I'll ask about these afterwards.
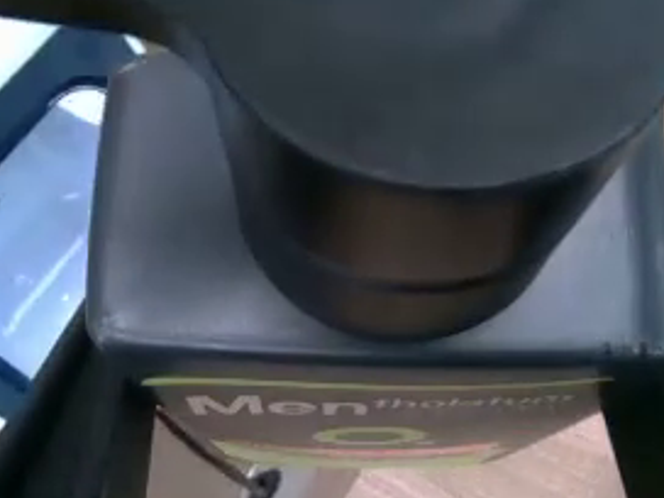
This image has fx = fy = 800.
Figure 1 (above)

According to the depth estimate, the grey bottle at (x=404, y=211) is 2 inches from the camera.
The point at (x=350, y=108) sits 2 inches from the camera.
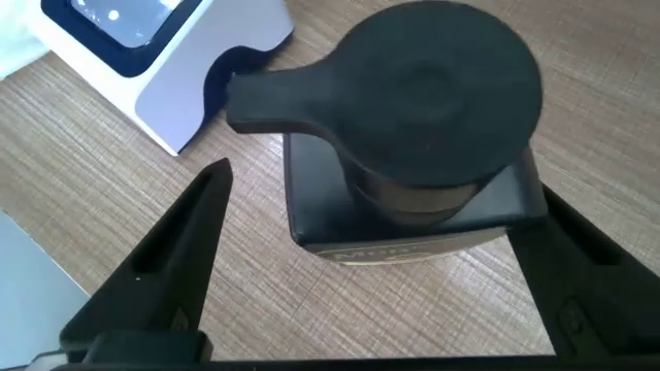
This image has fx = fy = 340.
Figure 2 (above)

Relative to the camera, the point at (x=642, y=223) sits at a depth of 7 inches.
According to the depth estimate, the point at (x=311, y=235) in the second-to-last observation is 3 inches from the camera.
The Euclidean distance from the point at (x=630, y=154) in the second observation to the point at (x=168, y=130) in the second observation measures 10 inches.
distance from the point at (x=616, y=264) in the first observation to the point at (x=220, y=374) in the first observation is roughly 2 inches
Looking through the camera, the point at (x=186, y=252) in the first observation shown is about 4 inches away.
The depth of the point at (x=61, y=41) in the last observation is 7 inches.
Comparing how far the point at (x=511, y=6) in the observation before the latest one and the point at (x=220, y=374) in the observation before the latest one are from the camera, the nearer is the point at (x=511, y=6) in the observation before the latest one.
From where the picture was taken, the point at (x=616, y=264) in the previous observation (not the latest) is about 4 inches away.
